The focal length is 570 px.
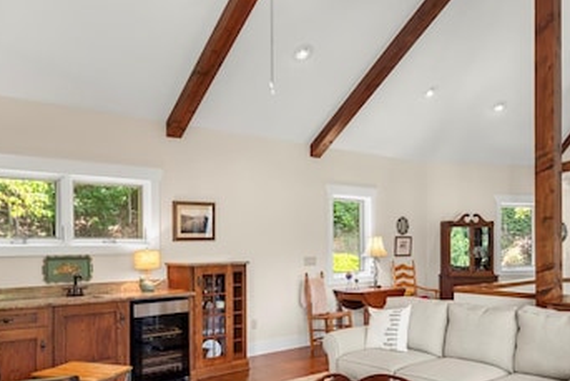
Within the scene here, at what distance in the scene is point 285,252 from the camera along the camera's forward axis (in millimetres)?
7130

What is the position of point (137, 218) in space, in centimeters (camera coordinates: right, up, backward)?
(-150, -28, -601)

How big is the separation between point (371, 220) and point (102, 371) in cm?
504

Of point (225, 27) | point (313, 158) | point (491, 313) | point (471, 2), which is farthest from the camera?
point (313, 158)

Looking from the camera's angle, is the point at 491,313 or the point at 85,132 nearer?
the point at 491,313

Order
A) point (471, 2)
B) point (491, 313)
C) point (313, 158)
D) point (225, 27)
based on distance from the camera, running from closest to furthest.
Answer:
point (491, 313) → point (225, 27) → point (471, 2) → point (313, 158)

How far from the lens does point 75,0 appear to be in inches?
180

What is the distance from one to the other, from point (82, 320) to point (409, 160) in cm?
545

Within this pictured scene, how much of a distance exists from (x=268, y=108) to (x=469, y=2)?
8.16 ft

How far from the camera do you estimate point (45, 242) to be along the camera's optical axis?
541cm

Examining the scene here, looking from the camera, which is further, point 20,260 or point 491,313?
point 20,260

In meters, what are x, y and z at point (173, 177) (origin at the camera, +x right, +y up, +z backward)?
(-1.16, 0.15, -6.17)

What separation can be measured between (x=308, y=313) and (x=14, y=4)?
4.46m

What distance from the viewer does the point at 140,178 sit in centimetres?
593

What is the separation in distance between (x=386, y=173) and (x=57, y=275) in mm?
4765

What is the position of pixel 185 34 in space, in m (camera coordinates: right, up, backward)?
(-0.88, 1.40, -5.16)

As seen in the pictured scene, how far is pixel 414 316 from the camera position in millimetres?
4464

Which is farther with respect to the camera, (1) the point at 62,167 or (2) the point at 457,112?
(2) the point at 457,112

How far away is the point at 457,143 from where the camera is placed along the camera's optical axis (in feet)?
28.4

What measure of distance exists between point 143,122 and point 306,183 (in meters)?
2.32

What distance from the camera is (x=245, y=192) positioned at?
6.75 meters

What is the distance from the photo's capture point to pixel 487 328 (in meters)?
3.98

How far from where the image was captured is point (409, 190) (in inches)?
342
